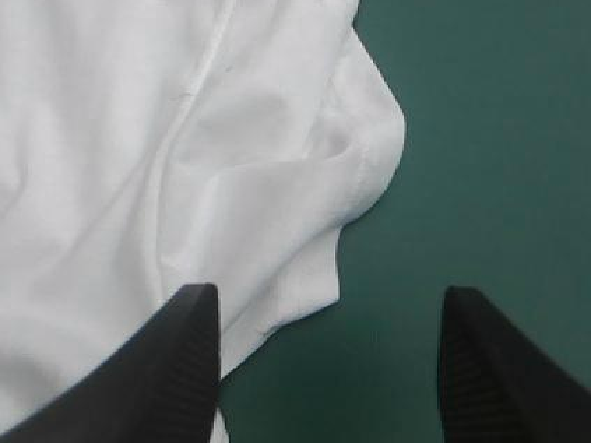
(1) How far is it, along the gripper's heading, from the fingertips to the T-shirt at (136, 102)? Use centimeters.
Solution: 18.1
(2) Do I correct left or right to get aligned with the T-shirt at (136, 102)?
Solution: left
